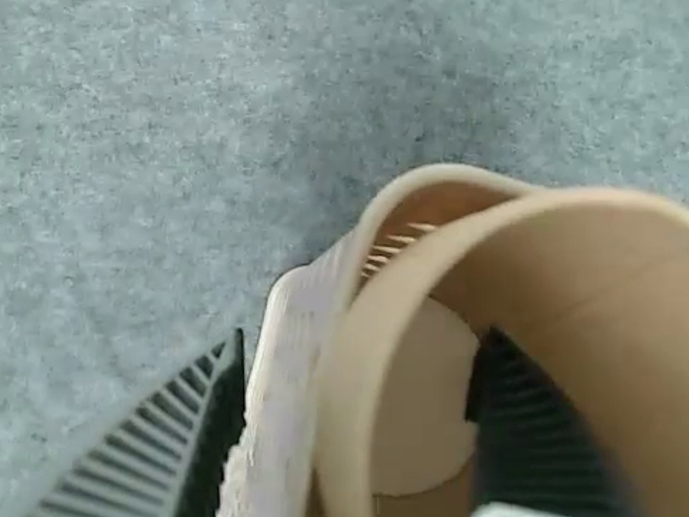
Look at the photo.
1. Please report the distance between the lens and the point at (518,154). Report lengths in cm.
21.4 centimetres
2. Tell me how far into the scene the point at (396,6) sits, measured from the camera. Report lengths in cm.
20.5 centimetres
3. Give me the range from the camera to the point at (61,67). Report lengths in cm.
19.9 centimetres
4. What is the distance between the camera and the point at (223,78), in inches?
8.0 inches
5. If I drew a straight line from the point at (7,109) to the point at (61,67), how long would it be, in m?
0.022 metres
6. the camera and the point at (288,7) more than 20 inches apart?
Nope
